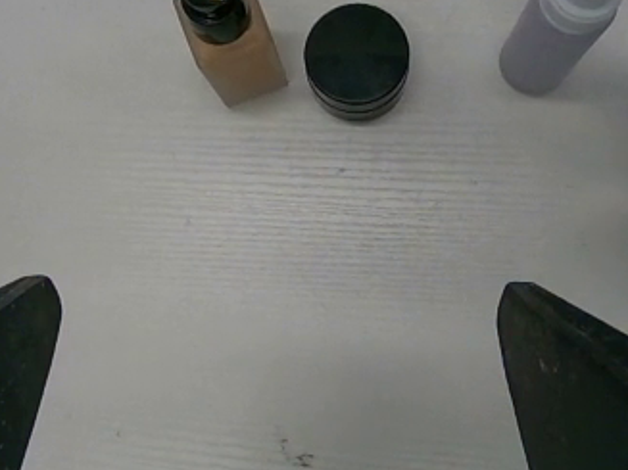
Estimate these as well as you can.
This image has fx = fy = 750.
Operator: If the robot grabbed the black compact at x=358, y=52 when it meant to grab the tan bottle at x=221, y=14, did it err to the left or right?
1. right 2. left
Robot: 1. right
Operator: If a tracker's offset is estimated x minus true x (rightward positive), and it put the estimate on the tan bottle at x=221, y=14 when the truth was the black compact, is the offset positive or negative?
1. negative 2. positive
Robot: 1. negative
